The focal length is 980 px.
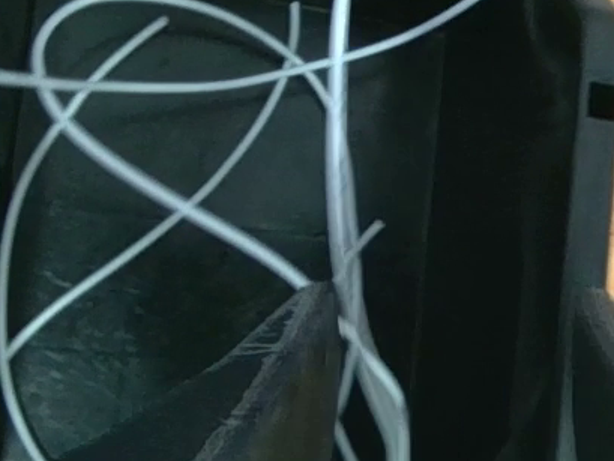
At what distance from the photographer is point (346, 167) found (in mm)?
241

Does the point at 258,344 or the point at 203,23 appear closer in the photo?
the point at 258,344

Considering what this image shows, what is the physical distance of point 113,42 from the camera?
0.765ft

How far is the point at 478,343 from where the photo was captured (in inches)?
8.05

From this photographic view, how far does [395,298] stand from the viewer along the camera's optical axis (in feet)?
0.80

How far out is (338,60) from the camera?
22.8 cm

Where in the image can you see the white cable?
(337, 137)

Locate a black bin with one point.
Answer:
[547,159]

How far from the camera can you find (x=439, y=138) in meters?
0.24

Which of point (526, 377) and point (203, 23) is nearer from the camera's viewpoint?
point (526, 377)

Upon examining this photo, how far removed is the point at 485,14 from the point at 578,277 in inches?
3.04

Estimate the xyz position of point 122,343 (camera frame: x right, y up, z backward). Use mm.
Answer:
(-41, -25, -233)

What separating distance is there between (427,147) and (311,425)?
144 mm

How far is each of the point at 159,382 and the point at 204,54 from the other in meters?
0.08

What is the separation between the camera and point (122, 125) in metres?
0.23

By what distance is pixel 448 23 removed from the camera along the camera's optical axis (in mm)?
244

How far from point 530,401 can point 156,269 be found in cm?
9.7

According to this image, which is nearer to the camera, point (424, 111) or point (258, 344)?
point (258, 344)

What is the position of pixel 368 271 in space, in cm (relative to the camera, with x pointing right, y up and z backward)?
(1.6, -1.0, -24.4)
